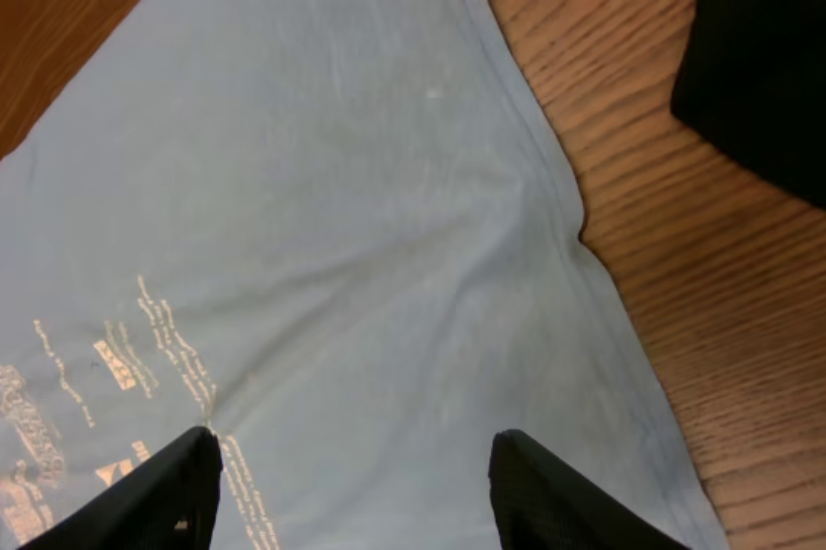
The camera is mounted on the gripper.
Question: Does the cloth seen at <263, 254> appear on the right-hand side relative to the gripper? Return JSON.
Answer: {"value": false}

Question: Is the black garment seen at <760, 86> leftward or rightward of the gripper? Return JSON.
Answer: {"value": "right"}

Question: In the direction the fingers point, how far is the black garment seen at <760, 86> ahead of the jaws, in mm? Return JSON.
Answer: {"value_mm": 116}

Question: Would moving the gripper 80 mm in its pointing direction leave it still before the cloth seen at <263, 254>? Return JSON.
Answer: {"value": true}

